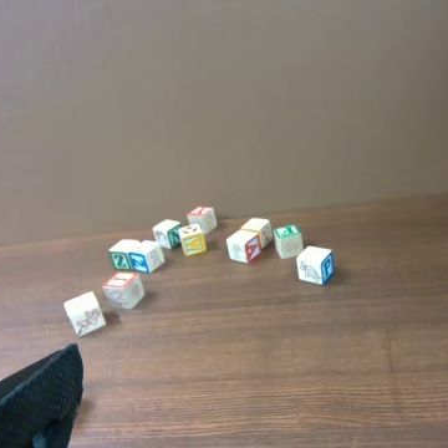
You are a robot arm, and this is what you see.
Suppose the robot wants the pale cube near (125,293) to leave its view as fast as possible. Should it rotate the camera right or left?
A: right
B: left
A

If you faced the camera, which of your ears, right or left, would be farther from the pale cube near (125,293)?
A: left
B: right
A

